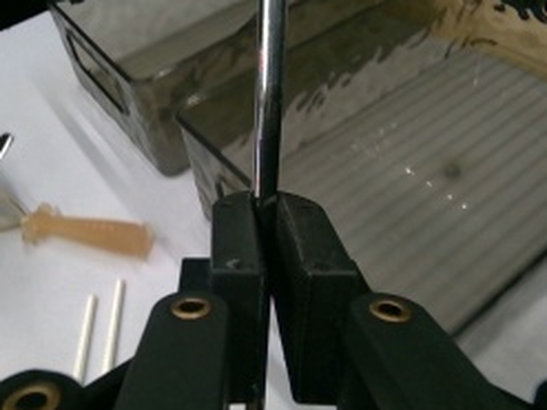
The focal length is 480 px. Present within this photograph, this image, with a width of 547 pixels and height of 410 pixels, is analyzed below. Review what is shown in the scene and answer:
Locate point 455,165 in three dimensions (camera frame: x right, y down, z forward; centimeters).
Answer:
(10.4, -2.4, 29.5)

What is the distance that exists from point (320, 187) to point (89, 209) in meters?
0.142

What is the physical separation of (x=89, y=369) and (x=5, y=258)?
0.315 feet

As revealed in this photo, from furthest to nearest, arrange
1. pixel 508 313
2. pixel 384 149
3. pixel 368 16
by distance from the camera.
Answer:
pixel 384 149, pixel 368 16, pixel 508 313

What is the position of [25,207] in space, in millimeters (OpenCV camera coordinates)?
(-161, 1, 295)

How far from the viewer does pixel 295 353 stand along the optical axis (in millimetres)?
76

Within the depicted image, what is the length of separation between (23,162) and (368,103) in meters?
0.244

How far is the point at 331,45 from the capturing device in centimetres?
27.2

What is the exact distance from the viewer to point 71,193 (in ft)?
0.984

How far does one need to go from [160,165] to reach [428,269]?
0.538ft

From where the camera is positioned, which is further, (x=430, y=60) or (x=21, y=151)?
(x=430, y=60)

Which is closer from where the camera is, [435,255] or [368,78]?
[435,255]

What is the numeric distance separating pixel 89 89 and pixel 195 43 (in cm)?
9.9

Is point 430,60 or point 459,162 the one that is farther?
point 430,60

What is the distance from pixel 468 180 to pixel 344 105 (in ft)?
0.286

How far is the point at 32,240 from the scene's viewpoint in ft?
0.894

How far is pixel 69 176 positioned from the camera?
1.020 feet

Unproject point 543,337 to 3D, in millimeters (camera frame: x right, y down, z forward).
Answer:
(117, 58, 227)

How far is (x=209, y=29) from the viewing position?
410 mm

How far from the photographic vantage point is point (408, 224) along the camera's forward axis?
10.62 inches

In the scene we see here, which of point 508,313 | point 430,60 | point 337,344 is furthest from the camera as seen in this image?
point 430,60

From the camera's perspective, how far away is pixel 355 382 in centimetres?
7.1

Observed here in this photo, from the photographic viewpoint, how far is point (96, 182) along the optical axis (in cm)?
30.6
